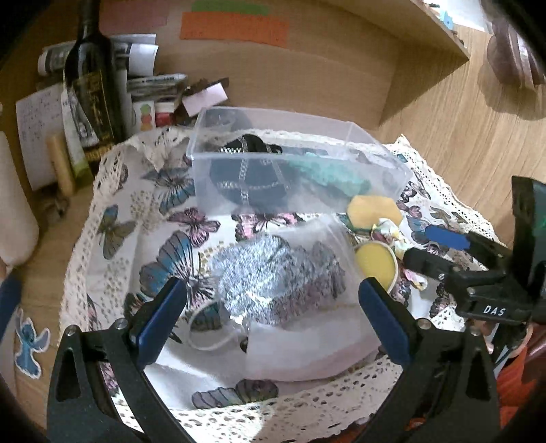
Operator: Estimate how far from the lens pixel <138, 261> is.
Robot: About 14.5 centimetres
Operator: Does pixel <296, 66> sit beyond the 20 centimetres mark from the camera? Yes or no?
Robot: Yes
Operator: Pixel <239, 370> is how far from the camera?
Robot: About 10.5 centimetres
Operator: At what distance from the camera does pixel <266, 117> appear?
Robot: About 29.2 centimetres
